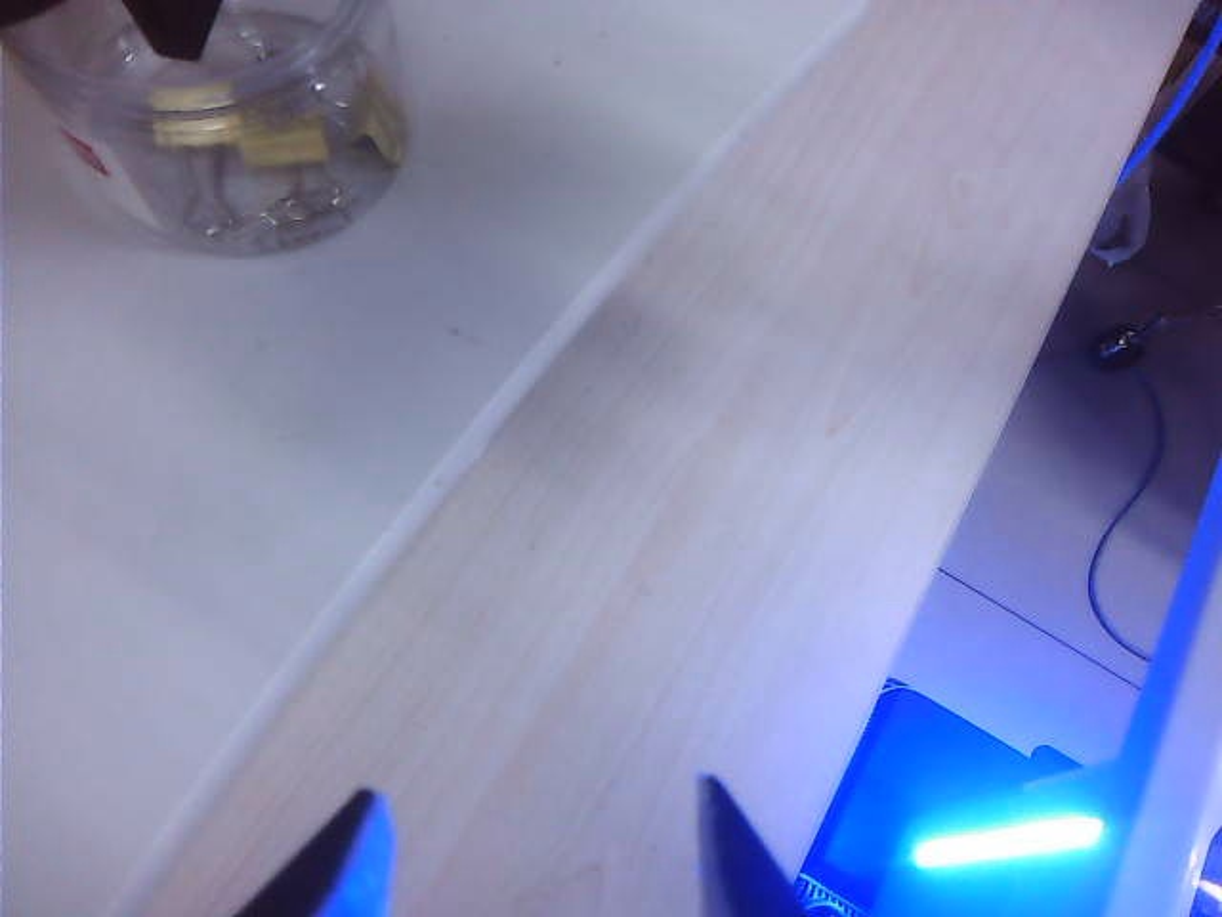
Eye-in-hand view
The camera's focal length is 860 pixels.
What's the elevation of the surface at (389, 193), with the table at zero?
It's 6.0 centimeters up.
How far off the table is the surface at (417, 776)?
Its height is 0.0 centimeters.
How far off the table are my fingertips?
The tips are 19.6 centimeters up.
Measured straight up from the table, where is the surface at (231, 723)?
It's 6.0 centimeters up.
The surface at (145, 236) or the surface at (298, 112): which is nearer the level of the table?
The surface at (145, 236) is lower.
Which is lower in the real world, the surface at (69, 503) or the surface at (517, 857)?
It's the surface at (517, 857).
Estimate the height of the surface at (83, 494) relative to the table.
Its height is 6.0 centimeters.
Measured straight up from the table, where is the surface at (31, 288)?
It's 6.0 centimeters up.
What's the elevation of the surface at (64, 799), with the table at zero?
Its height is 6.0 centimeters.
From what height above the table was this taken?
It's 29.9 centimeters up.
